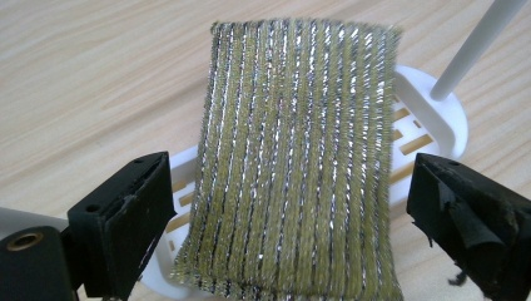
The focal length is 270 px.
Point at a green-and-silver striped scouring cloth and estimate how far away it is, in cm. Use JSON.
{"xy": [286, 241], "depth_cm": 10.9}
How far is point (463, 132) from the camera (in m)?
0.12
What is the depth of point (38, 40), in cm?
21.7
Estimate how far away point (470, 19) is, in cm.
17.4
